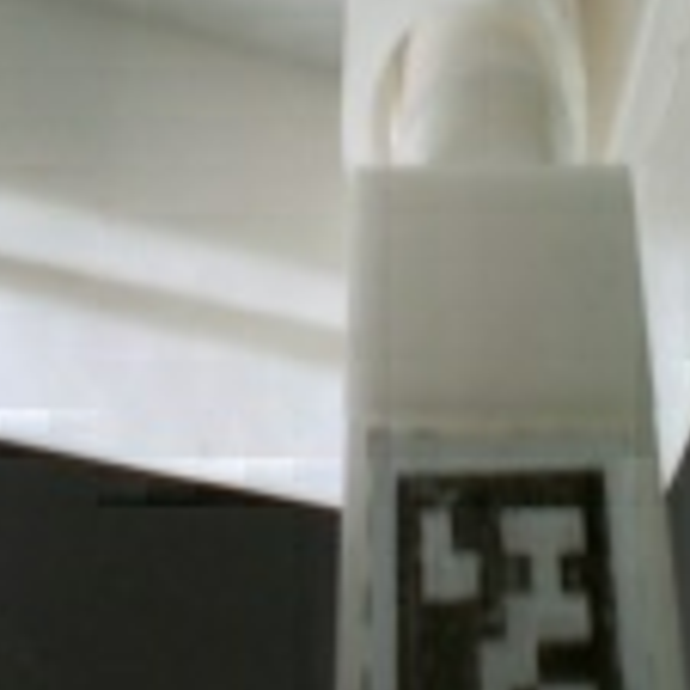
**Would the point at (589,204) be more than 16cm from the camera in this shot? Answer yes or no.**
No.

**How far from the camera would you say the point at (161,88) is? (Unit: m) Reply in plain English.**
The estimated depth of the point at (161,88) from the camera is 0.153m.

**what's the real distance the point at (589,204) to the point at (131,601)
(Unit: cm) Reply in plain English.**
The distance of the point at (589,204) from the point at (131,601) is about 17.2cm.

